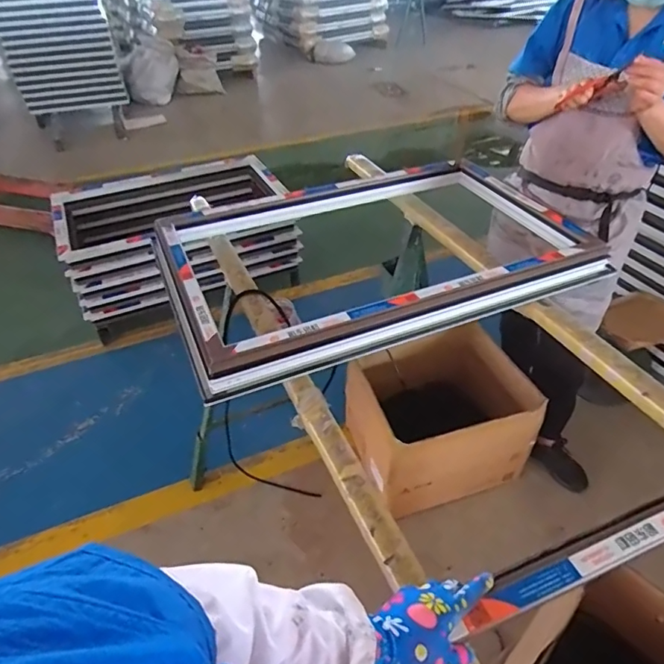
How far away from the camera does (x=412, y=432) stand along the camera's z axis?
1.632 meters

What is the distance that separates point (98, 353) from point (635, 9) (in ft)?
7.780

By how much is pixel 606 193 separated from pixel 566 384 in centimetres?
68.1

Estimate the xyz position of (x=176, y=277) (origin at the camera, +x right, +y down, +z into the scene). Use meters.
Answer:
(-0.336, -0.117, 1.064)

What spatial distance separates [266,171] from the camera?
2.597 meters

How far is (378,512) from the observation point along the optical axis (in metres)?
0.724

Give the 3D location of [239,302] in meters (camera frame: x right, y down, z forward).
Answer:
(-0.214, -0.068, 1.143)

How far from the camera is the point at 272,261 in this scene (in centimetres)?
244.9

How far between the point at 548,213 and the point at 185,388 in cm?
153.7

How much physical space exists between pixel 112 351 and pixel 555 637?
2143 mm

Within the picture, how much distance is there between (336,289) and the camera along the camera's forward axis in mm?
2618

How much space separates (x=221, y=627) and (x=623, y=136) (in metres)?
1.310

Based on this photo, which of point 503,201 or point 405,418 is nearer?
point 503,201

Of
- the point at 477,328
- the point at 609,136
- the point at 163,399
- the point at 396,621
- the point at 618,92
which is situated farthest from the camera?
the point at 163,399

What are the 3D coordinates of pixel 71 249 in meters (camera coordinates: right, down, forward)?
(-1.074, -0.340, 2.037)

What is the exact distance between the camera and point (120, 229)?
2.698 meters

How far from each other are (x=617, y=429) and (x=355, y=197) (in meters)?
1.197

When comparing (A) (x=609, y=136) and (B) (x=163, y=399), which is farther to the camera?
(B) (x=163, y=399)

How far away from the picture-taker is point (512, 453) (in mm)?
1598

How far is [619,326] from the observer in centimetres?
184.4

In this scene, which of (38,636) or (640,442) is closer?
(38,636)

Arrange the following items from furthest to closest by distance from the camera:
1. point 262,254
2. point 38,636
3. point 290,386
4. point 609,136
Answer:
1. point 262,254
2. point 609,136
3. point 290,386
4. point 38,636

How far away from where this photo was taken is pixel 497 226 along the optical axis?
5.164 ft
